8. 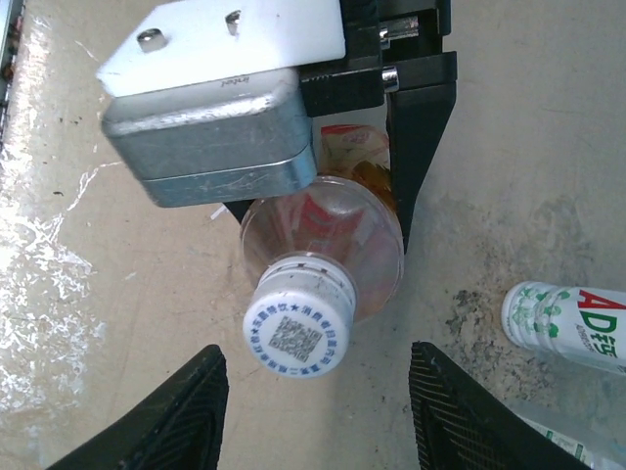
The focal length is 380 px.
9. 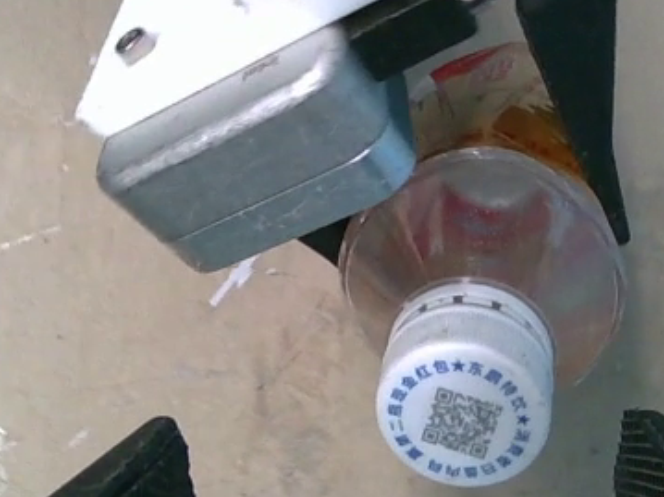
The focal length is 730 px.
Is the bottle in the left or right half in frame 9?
Right.

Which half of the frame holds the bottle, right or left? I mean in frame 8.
Right.

